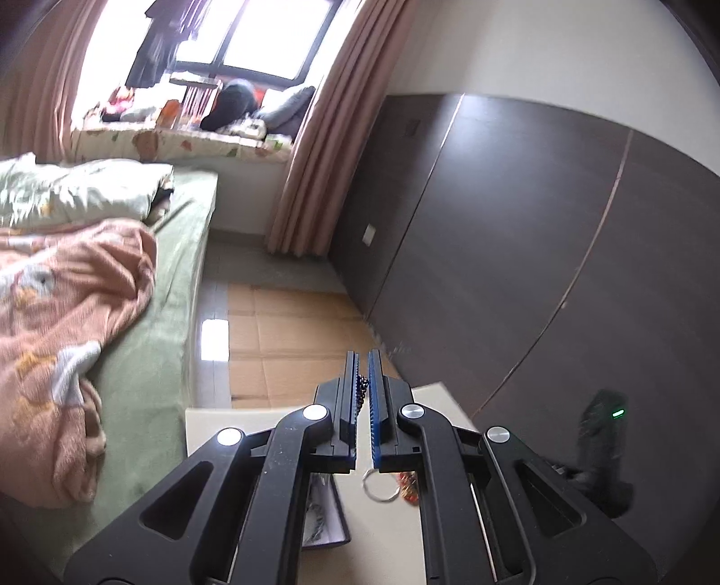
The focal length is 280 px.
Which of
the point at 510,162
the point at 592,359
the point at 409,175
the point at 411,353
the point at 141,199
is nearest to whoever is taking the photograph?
the point at 592,359

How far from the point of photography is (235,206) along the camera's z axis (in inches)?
60.63

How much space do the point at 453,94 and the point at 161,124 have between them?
163.0 cm

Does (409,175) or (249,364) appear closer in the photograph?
(249,364)

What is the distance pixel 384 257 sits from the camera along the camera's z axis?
1.35 m

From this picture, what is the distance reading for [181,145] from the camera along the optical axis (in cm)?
118.3

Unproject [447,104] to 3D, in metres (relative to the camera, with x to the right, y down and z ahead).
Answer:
(0.397, -0.841, 1.011)

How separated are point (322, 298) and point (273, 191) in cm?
73.7

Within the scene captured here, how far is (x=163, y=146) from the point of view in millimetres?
1126

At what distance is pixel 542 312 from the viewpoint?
2.137ft

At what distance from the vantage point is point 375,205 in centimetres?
146.7

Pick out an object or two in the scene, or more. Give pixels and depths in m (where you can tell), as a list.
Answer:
- dark open box (322, 511): 0.227 m
- thin silver hoop (380, 485)

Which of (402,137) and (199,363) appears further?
(402,137)

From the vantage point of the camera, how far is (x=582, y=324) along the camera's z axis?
53.8cm

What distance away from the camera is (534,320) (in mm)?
668

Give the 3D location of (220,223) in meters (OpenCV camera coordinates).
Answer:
(-0.882, -0.414, 1.563)

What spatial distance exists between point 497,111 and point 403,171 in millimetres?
576

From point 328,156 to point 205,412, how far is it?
57.67 inches
